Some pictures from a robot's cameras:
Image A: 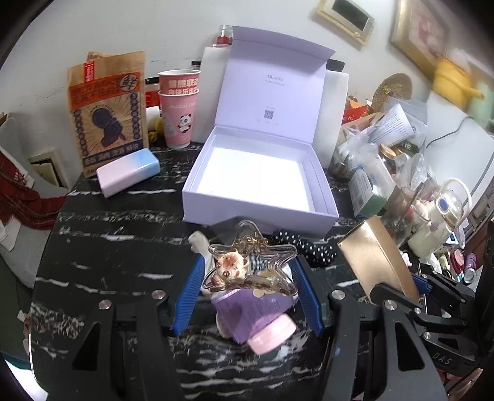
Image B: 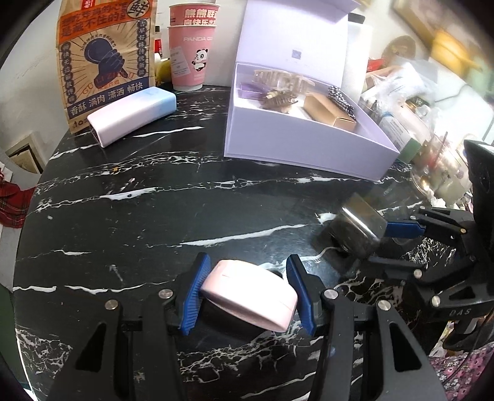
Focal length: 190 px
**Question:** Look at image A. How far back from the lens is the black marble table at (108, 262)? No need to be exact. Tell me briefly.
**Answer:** About 200 mm from the camera.

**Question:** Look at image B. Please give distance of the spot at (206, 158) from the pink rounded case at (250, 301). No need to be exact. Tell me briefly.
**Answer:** Around 155 mm, point to point.

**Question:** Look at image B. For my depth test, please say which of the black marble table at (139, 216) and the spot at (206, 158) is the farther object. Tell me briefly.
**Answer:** The spot at (206, 158) sits farther back.

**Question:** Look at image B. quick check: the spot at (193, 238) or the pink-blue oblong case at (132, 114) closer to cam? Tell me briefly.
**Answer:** The spot at (193, 238).

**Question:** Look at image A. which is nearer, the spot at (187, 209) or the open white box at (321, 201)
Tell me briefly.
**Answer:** The spot at (187, 209) is closer to the camera.

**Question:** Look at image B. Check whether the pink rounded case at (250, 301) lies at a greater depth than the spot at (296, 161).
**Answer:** No

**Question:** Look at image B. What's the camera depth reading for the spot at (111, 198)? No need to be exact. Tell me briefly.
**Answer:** That's 141 mm.

